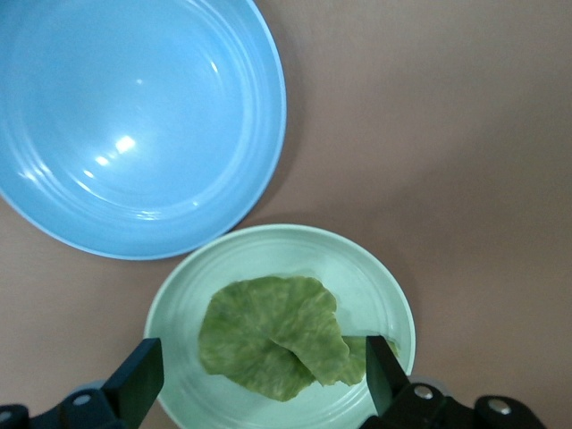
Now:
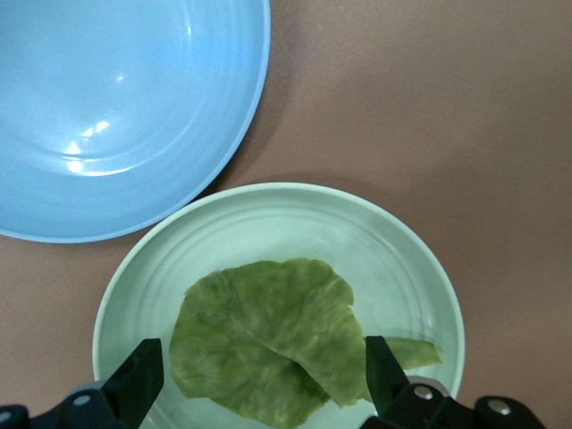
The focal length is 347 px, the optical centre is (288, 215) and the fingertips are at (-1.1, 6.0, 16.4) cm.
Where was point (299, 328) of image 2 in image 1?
[295, 326]
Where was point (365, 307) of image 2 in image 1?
[345, 313]
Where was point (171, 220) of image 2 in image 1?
[205, 248]
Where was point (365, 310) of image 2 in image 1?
[344, 315]
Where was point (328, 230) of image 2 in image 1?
[320, 255]
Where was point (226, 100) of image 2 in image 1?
[251, 160]
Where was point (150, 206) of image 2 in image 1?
[191, 235]
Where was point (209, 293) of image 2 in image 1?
[229, 298]
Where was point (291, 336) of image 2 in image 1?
[289, 332]
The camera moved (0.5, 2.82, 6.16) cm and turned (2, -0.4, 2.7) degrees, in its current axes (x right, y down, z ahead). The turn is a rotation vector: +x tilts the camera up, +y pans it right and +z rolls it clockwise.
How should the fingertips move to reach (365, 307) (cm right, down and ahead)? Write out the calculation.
Match in image 1: (345, 313)
Lens distortion: small
With the camera's turn undone = (345, 313) rotated by (-2, 0.4, -2.7) degrees = (353, 323)
Parallax in y = 323 - 307 = 16 px
Pixels from centre = 323 - 215 = 108 px
Depth = (focal length × move down - pixels from centre × move ahead) / parallax = (347 × 2.82 - 108 × 6.16) / 16 = (978.54 - 665.28) / 16 = 313.26 / 16 = 19.6 cm
Right of the camera = (x - centre x) × depth / focal length = (365 - 288) × 19.6 / 347 = 4.3 cm
Down from the camera = (y - centre y) × depth / focal length = (307 - 215) × 19.6 / 347 = 5.2 cm
Offset = (right, down, depth) - fingertips = (4.3, 5.2, 19.6) - (-1.1, 6.0, 16.4) = (5.4, -0.8, 3.2) cm
Would the fingertips close on that exact spot? no
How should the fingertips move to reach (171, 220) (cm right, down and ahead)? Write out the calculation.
Match in image 1: (205, 248)
Lens distortion: small
With the camera's turn undone = (205, 248) rotated by (-2, 0.4, -2.7) degrees = (209, 264)
Parallax in y = 264 - 220 = 44 px
Pixels from centre = 264 - 215 = 49 px
Depth = (focal length × move down - pixels from centre × move ahead) / parallax = (347 × 2.82 - 49 × 6.16) / 44 = (978.54 - 301.84) / 44 = 676.7 / 44 = 15.4 cm
Right of the camera = (x - centre x) × depth / focal length = (171 - 288) × 15.4 / 347 = -5.2 cm
Down from the camera = (y - centre y) × depth / focal length = (220 - 215) × 15.4 / 347 = 0.2 cm
Offset = (right, down, depth) - fingertips = (-5.2, 0.2, 15.4) - (-1.1, 6.0, 16.4) = (-4.1, -5.8, -1.0) cm
Would the fingertips close on that exact spot? no
